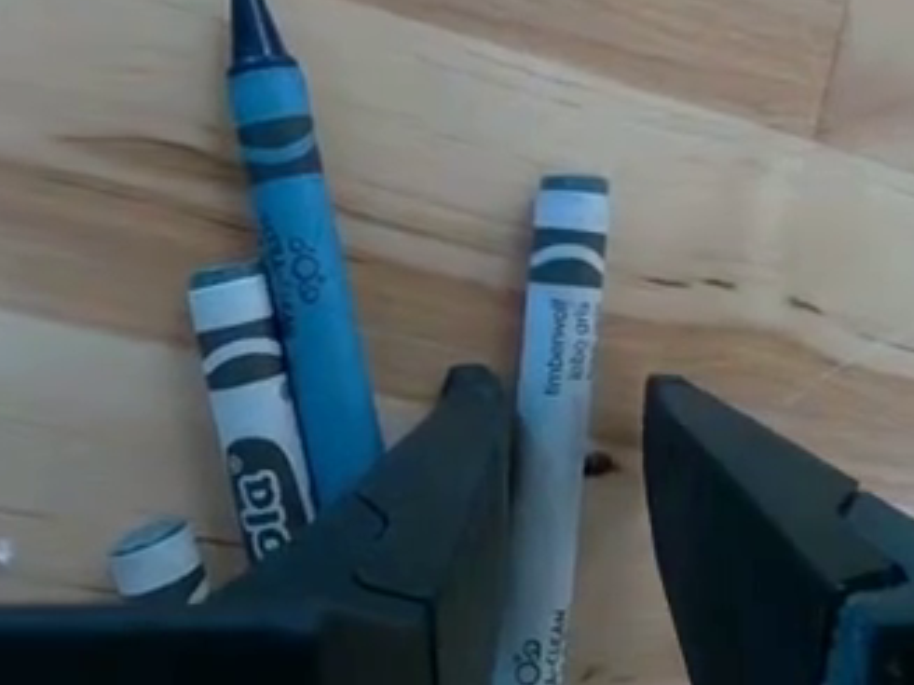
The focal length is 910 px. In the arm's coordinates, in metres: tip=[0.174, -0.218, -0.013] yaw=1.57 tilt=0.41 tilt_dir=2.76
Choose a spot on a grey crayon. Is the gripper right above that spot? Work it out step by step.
Grey crayon: pixel (546, 451)
Spot straight below the gripper: (585, 410)
Error right in the image ≈ -0.004 m
Error up in the image ≈ -0.004 m
Image right, in the arm's axes = (cos(yaw), sin(yaw)) = (cos(1.57), sin(1.57)) = (0.001, 1.000)
Image up, in the arm's axes = (-sin(yaw), cos(yaw)) = (-1.000, 0.001)
Move = error right × image right + error up × image up = -0.004 × (0.001, 1.000) + (-0.004) × (-1.000, 0.001) = (0.004, -0.004) m
Goal = tip + move = (0.174, -0.218) + (0.004, -0.004) = (0.178, -0.222) m
Length of the move = √(0.004² + (-0.004)²) = 0.006 m
Lined up (within 0.02 m)? 0.006 < 0.02, so yes
